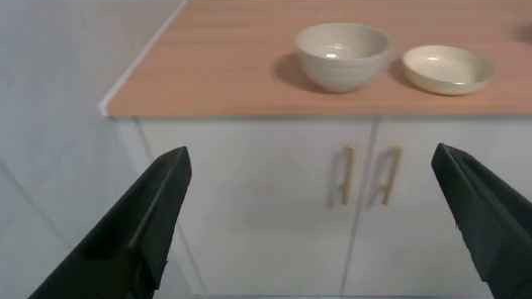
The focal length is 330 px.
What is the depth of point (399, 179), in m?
0.625
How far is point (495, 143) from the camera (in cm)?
56.2
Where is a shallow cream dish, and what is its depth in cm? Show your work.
Position in the image: (447, 69)
Edge pixels: (404, 70), (490, 70)
Apparent size = 490 − 404 = 86 px
Real size ≈ 14.4 cm
Depth = focal length × real size ÷ apparent size = 330 × 14.4 ÷ 86 = 55.3 cm
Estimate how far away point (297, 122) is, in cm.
52.8
